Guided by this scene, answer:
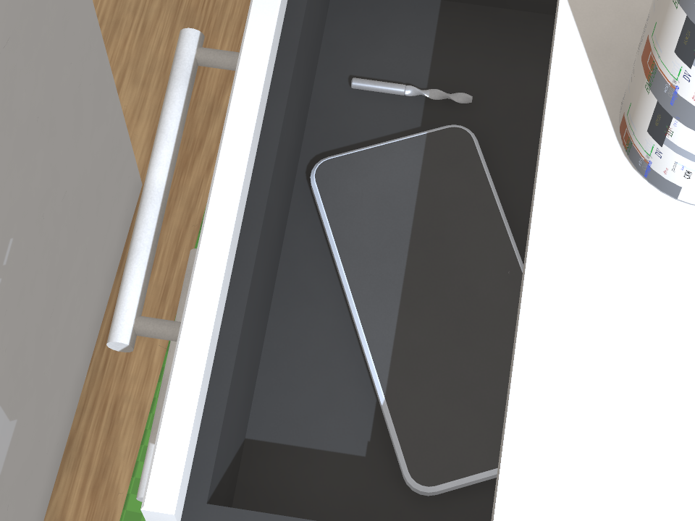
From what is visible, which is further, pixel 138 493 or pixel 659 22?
pixel 138 493

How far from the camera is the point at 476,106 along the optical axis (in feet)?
2.42

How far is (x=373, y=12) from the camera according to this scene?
75.9 centimetres

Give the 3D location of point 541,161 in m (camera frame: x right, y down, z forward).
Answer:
(0.071, -0.036, 0.598)

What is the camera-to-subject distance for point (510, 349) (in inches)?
26.86

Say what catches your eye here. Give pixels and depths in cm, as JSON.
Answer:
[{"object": "phone", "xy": [428, 295], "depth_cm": 69.2}]

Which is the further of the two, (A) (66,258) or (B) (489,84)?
(A) (66,258)

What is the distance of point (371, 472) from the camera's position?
0.67 meters

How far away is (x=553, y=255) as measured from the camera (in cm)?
58.3

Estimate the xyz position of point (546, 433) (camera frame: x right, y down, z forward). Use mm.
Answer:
(68, 59, 556)

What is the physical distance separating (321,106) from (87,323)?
1400mm

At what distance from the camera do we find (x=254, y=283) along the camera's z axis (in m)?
0.63

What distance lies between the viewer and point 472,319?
68.8 centimetres

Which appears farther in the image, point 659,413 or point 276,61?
point 276,61

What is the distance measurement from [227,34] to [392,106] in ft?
5.38

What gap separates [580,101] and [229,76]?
1742mm

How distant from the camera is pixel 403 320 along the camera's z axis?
68.8 cm

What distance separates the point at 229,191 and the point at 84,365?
1539 mm
